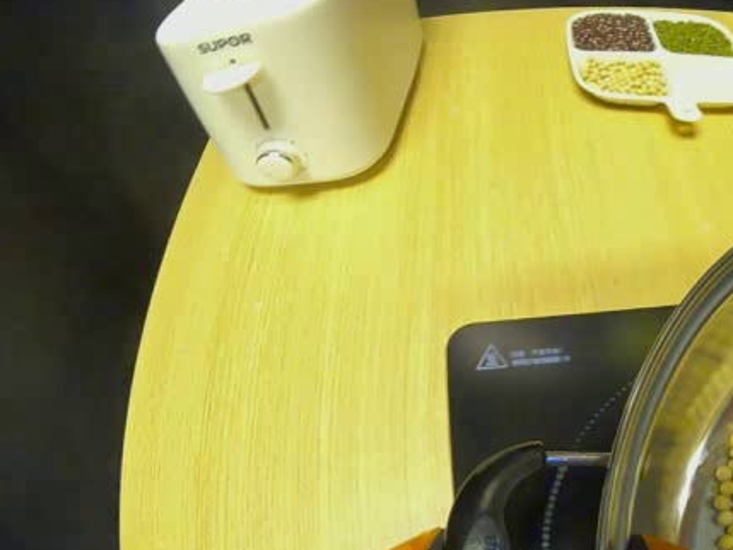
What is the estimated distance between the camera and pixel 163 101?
49.1cm

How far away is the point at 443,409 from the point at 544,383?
0.239 feet

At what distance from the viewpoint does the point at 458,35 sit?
1.561 ft

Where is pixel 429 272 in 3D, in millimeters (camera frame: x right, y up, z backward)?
(37, 2, -326)

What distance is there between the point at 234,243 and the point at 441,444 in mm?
217

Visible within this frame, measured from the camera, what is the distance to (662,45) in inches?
15.01

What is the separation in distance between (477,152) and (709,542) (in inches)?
12.33

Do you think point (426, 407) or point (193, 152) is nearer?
point (426, 407)

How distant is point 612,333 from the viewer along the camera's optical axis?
220 mm

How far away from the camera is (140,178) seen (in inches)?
18.48

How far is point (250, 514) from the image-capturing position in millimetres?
271

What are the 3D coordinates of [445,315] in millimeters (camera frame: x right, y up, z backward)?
(44, -26, -306)

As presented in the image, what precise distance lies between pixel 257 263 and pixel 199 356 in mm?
79

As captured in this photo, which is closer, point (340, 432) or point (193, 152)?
point (340, 432)

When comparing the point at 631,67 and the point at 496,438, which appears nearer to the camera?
the point at 496,438

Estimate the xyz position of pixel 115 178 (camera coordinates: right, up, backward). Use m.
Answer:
(-0.230, 0.096, -0.448)

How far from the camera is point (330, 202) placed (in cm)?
38.2

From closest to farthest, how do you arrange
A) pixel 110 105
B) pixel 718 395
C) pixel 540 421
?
pixel 718 395 < pixel 540 421 < pixel 110 105

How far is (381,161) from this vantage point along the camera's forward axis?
1.289ft

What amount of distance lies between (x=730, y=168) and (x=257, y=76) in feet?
1.037

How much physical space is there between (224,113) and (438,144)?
0.515 feet

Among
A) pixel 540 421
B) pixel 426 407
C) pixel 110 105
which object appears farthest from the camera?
pixel 110 105

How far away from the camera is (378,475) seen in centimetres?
26.4
